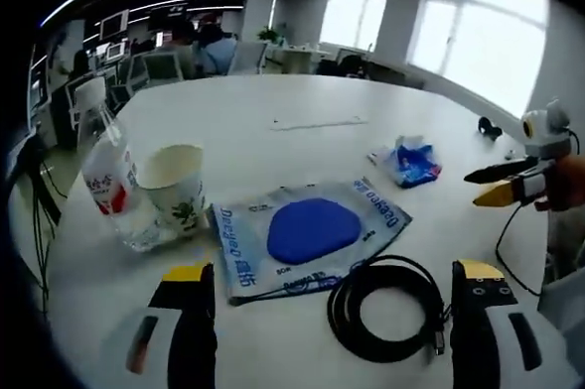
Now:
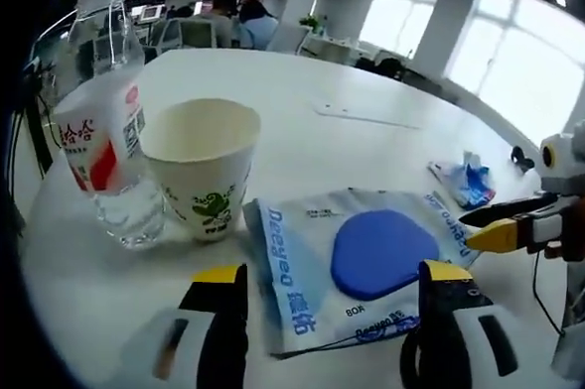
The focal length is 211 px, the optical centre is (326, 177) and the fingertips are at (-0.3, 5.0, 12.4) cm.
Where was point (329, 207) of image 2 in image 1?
[265, 203]
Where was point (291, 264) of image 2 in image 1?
[239, 243]
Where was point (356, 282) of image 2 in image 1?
[286, 252]
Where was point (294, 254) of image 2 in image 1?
[241, 236]
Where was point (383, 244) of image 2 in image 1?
[307, 223]
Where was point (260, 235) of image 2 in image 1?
[215, 226]
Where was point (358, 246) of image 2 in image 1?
[288, 227]
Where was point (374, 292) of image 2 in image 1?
[301, 258]
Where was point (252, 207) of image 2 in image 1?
[210, 210]
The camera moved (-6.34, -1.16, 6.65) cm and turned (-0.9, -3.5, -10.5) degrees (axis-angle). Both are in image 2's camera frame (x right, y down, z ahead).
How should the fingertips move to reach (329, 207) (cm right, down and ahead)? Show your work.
Same point in image 1: (265, 203)
Lens distortion: small
With the camera's turn undone = (265, 203) rotated by (0.9, 3.5, 10.5) degrees = (275, 189)
Disparity in x = 275 - 329 = -54 px
Pixels from centre = 275 - 326 = -51 px
Depth = (focal length * move right - pixels from centre * move ahead) / disparity = (211 * (-6.34) - (-51) * 6.65) / (-54) = (-1337.74 - (-339.15)) / (-54) = -998.59 / (-54) = 18.5 cm
Right of the camera = (x - centre x) * depth / focal length = (329 - 326) * 18.5 / 211 = 0.3 cm
Down from the camera = (y - centre y) * depth / focal length = (207 - 177) * 18.5 / 211 = 2.6 cm
From the fingertips = (right, down, depth) - fingertips = (0.3, 2.6, 18.5) - (-0.3, 5.0, 12.4) = (0.6, -2.4, 6.1) cm
Would closing now pinch that exact spot? no
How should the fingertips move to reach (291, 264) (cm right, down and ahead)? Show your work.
Same point in image 1: (239, 243)
Lens distortion: too large to triangulate
Depth: about 13.0 cm
Right of the camera: about -2.4 cm
Down from the camera: about 5.7 cm
From the fingertips = (right, down, depth) - fingertips = (-2.4, 5.7, 13.0) - (-0.3, 5.0, 12.4) = (-2.1, 0.7, 0.6) cm
Would closing now pinch that exact spot? maybe
